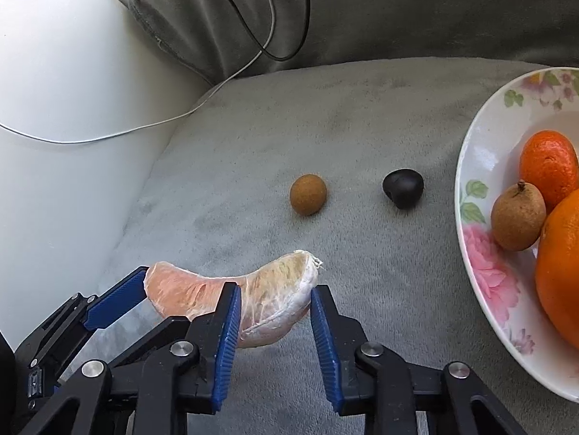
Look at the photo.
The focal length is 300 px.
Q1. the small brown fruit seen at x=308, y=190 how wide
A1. Roughly 2.7 cm.

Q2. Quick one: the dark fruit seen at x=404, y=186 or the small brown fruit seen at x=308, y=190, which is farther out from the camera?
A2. That would be the small brown fruit.

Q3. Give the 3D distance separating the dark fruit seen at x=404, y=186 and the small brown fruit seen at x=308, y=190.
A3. I get 6.4 cm.

